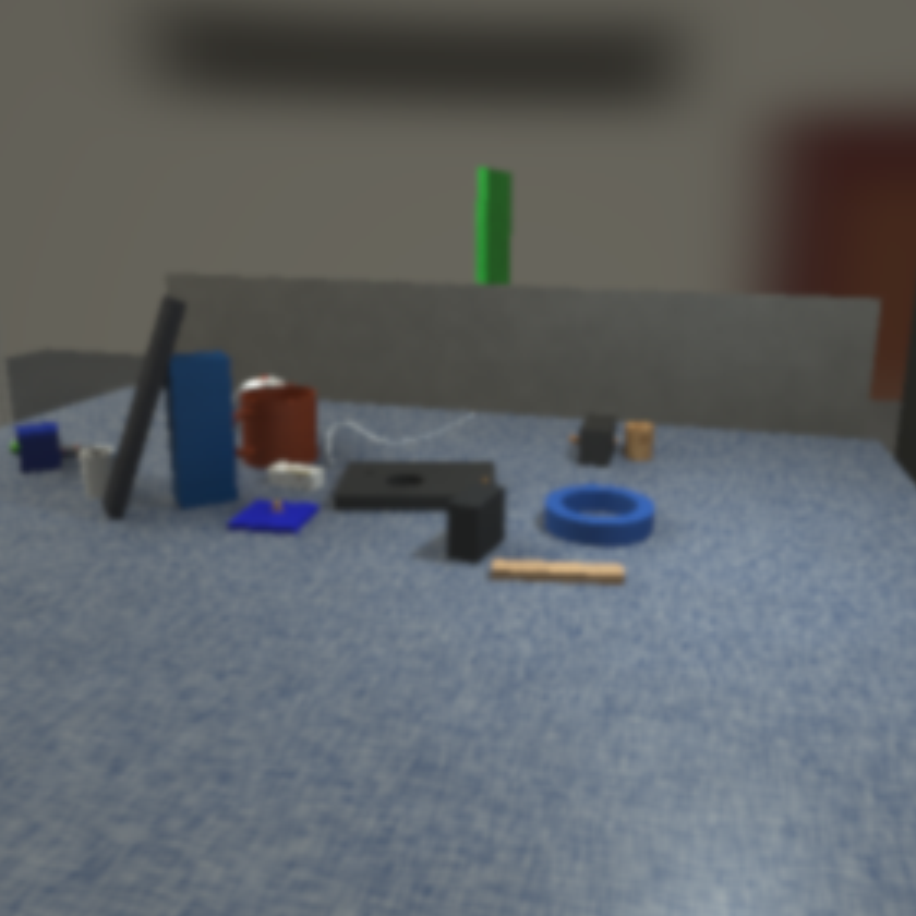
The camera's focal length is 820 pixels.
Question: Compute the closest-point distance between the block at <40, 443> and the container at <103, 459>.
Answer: about 10.2 centimeters

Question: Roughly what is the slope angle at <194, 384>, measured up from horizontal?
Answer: about 90 degrees

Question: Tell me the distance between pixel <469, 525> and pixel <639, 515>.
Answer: about 17.3 centimeters

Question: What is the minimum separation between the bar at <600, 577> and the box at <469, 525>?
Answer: about 1.7 centimeters

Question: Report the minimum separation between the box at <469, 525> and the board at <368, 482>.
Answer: about 6.3 centimeters

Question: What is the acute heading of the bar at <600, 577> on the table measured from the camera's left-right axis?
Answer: about 7 degrees

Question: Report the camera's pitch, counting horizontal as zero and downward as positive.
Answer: about 17 degrees

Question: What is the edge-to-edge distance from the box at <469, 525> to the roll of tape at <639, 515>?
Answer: about 4.8 centimeters

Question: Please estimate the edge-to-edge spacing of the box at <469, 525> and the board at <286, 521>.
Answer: about 15.6 centimeters

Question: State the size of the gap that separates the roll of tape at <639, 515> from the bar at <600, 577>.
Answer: about 5.8 centimeters

